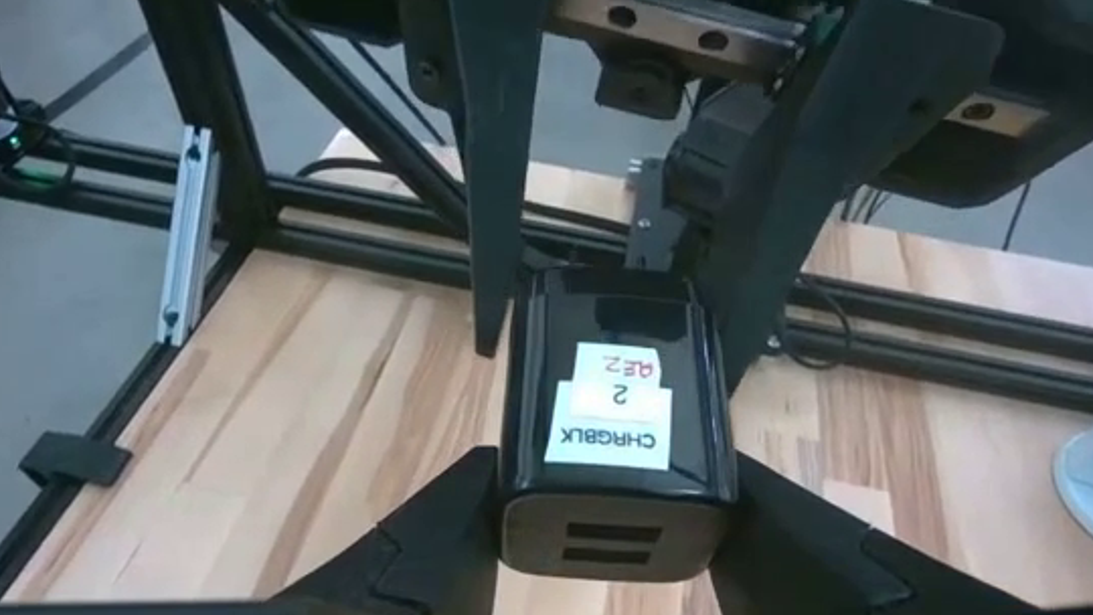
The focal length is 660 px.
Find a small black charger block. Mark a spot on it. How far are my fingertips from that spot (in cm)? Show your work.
Where the fingertips would meet: at (604, 472), depth ≈ 10.9 cm
Small black charger block: at (620, 482), depth ≈ 8.0 cm
Ahead = object depth - fingertip depth = 8.0 - 10.9 = -2.9 cm
Right of the fingertips ≈ -0.1 cm
Down from the fingertips ≈ -0.4 cm
Distance = √(ahead² + right² + down²) = √((-2.9)² + (-0.1)² + (-0.4)²) = 2.9 cm
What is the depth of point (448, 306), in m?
0.505
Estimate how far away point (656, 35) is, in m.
0.137
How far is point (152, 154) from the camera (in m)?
0.559
